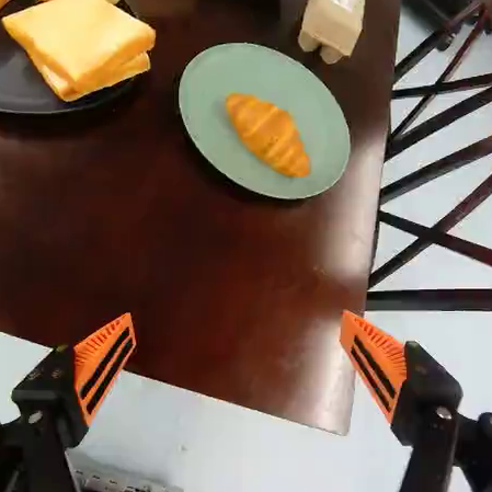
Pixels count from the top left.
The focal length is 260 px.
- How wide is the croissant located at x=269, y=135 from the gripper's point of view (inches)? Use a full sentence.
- To grasp the croissant located at x=269, y=135, the gripper must open about 2.6 in.
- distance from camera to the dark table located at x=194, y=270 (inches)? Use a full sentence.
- Measured from the camera, the dark table located at x=194, y=270 is 11.3 in away.
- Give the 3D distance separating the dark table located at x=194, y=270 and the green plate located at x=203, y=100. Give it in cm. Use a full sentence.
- The dark table located at x=194, y=270 and the green plate located at x=203, y=100 are 22.7 cm apart.
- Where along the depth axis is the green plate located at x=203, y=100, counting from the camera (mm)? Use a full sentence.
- In camera coordinates, the green plate located at x=203, y=100 has a depth of 341 mm.
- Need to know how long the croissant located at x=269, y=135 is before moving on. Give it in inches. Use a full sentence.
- The physical length of the croissant located at x=269, y=135 comes to roughly 4.8 in.
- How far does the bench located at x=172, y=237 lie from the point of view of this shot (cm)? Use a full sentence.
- In camera coordinates, the bench located at x=172, y=237 has a depth of 28.9 cm.
